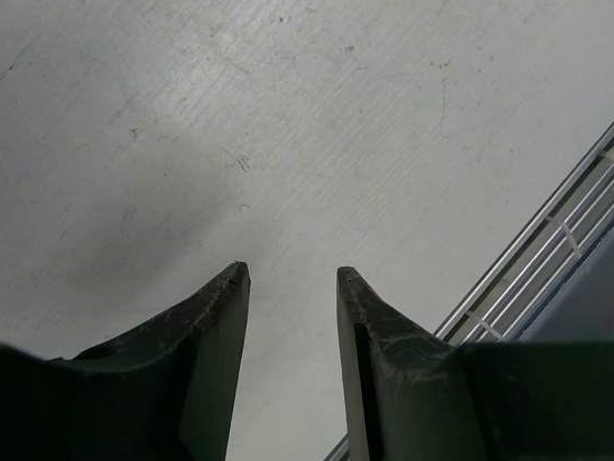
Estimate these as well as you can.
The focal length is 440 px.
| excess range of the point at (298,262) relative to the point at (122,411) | 16.8 centimetres |
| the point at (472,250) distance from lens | 29.5 centimetres |
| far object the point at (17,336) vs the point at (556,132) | the point at (556,132) |
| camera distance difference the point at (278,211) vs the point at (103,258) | 3.2 centimetres |
